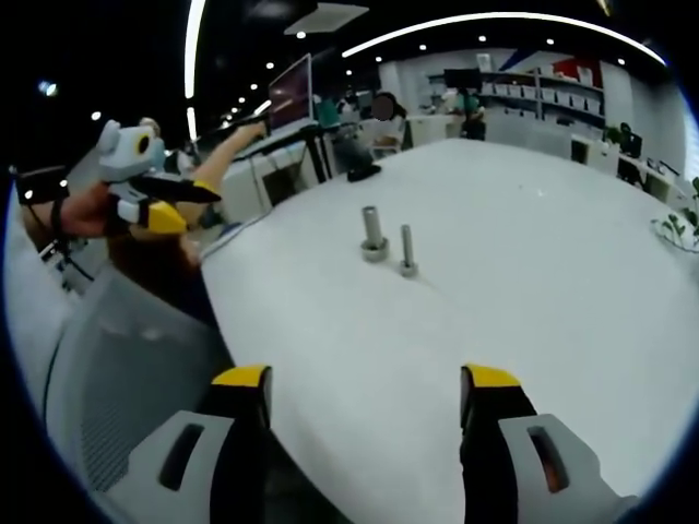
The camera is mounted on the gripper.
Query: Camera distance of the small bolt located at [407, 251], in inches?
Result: Looks like 9.7 in.
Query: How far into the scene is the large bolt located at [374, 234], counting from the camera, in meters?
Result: The large bolt located at [374, 234] sits about 0.279 m away.
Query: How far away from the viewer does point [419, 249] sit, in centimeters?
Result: It's 29.8 cm away.
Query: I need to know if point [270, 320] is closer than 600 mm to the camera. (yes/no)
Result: Yes
